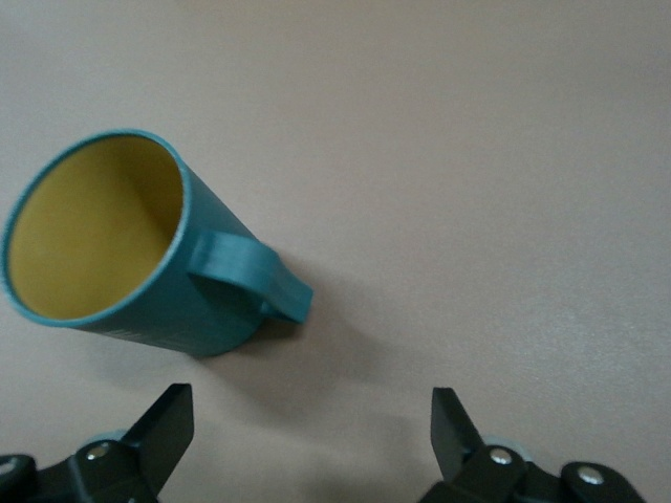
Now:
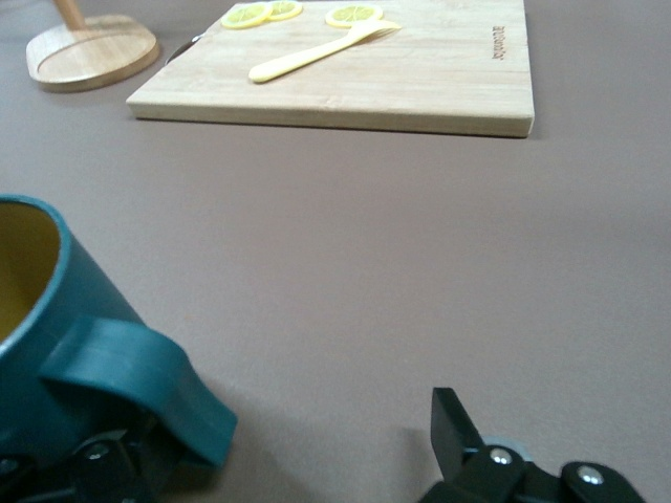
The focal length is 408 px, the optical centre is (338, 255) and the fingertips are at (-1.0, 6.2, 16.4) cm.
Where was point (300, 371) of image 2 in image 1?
[352, 230]
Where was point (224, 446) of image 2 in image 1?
[305, 310]
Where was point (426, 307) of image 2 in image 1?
[454, 171]
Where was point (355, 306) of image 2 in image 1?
[394, 173]
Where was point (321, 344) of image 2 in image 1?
[367, 207]
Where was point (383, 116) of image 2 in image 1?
out of view
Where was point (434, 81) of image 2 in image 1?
out of view
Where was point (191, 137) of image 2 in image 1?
[226, 12]
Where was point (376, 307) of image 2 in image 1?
[412, 173]
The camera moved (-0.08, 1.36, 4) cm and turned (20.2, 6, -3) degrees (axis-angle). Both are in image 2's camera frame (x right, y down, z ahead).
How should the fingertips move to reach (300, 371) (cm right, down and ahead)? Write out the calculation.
Match in image 1: (352, 230)
Lens distortion: small
Without the rotation = (352, 230) rotated by (-20.2, -6, 3) degrees = (306, 377)
Shift in x = 306 - 300 = 6 px, too small to triangulate
Depth by eye: about 18.0 cm
Right of the camera = (x - centre x) * depth / focal length = (300 - 338) * 18.0 / 408 = -1.7 cm
Down from the camera = (y - centre y) * depth / focal length = (371 - 255) * 18.0 / 408 = 5.1 cm
From the fingertips = (right, down, depth) - fingertips = (-1.7, 5.1, 18.0) - (-1.0, 6.2, 16.4) = (-0.7, -1.1, 1.6) cm
Would the fingertips close on that exact spot? no
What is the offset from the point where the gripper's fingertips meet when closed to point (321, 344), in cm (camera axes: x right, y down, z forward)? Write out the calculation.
Match in image 1: (367, 207)
Lens distortion: small
Without the rotation = (367, 207) rotated by (-20.2, -6, 3) degrees = (323, 353)
Shift in y = 353 - 344 = 9 px, too small to triangulate
Depth by eye: about 18.9 cm
Right of the camera = (x - centre x) * depth / focal length = (321 - 338) * 18.9 / 408 = -0.8 cm
Down from the camera = (y - centre y) * depth / focal length = (344 - 255) * 18.9 / 408 = 4.1 cm
From the fingertips = (right, down, depth) - fingertips = (-0.8, 4.1, 18.9) - (-1.0, 6.2, 16.4) = (0.2, -2.1, 2.5) cm
Would the fingertips close on that exact spot? no
